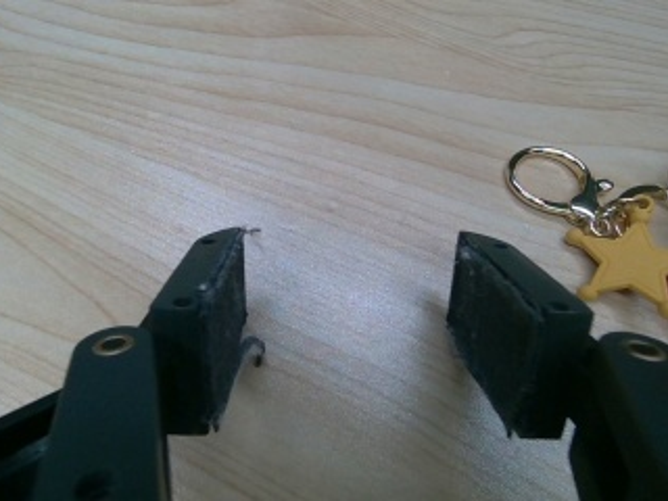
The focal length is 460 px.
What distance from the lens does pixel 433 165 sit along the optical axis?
134 millimetres

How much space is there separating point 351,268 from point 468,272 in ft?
0.114

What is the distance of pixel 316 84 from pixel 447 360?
3.78 inches

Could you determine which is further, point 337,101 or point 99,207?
point 337,101

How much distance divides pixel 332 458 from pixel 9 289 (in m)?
0.089

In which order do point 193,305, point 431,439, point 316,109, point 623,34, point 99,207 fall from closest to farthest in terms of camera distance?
point 193,305
point 431,439
point 99,207
point 316,109
point 623,34

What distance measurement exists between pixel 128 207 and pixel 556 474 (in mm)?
121

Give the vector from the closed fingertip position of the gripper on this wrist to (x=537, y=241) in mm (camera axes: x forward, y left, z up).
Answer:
(10, -50, 9)

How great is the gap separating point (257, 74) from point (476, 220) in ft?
0.280

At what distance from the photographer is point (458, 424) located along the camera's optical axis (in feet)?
0.325

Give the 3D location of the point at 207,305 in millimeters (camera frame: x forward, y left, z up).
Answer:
(68, 19, -8)

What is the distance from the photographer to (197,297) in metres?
0.068

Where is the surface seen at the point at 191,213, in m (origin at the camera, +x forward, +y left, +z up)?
(0.122, 0.039, 0.010)

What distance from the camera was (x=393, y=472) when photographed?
9.4 centimetres

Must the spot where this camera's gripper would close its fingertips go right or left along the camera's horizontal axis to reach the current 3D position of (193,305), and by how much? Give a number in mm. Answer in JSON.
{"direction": "left", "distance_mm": 24}

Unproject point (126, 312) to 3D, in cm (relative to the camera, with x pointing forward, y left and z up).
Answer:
(10.7, 5.0, -1.5)

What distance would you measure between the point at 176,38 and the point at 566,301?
0.496 feet

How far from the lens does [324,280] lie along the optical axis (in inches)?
4.49

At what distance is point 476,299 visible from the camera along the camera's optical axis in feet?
0.280

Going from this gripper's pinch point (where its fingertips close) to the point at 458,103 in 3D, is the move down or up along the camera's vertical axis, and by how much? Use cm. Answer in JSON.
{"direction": "up", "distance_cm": 5.4}

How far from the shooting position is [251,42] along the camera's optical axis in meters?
0.158

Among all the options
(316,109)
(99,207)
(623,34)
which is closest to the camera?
(99,207)

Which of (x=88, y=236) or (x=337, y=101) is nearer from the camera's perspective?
(x=88, y=236)

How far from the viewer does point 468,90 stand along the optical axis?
150 mm

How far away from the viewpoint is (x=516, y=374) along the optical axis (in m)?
0.072

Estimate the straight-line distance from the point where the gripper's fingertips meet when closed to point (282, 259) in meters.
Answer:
0.017

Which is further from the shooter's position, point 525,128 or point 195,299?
point 525,128
